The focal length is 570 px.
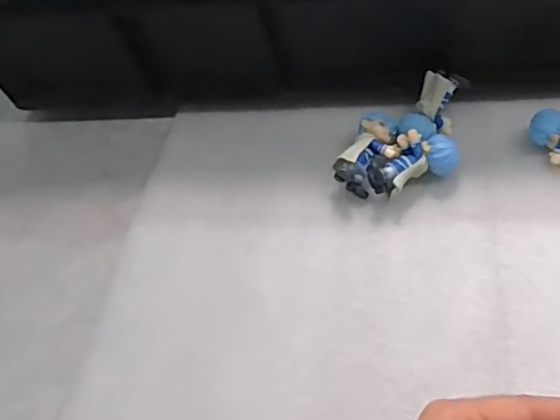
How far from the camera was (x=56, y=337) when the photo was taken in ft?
1.31

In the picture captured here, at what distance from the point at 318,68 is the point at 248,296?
0.17 m

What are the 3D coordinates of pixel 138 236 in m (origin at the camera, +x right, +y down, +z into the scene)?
(-0.091, 0.015, 0.417)

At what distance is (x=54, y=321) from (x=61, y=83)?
179 millimetres

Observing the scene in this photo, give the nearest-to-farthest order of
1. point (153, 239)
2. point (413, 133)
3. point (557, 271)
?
point (557, 271) → point (413, 133) → point (153, 239)

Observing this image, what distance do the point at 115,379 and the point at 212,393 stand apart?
0.06m

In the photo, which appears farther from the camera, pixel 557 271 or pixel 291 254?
pixel 291 254

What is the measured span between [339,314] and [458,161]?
132 millimetres

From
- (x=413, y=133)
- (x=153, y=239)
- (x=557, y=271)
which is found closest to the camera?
(x=557, y=271)

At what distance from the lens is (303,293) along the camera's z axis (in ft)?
1.21

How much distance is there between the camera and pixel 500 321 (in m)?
0.33

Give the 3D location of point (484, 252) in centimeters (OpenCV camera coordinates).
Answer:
(13.0, 2.8, 35.1)

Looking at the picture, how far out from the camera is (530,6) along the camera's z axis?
380 mm

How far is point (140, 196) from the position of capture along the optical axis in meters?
0.44

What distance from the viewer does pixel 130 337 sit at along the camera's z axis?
0.38m

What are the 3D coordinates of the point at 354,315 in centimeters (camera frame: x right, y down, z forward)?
(4.7, 6.2, 35.3)

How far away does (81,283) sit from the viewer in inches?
16.40

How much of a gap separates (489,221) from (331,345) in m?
0.13

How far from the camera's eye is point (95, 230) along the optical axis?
1.417ft

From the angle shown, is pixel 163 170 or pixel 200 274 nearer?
pixel 200 274

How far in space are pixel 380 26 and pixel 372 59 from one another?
2.6 centimetres

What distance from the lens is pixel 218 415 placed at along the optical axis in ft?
1.13

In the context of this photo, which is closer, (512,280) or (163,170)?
(512,280)
